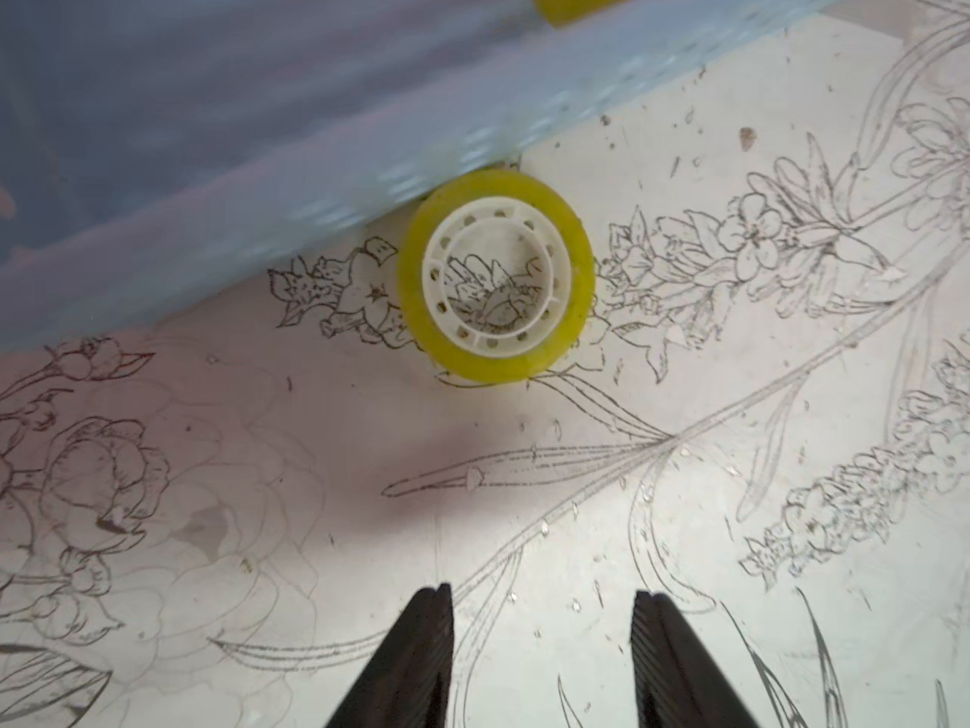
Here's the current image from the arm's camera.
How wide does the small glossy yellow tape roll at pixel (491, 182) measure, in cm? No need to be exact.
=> 5 cm
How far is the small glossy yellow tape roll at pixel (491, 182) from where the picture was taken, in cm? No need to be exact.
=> 13 cm
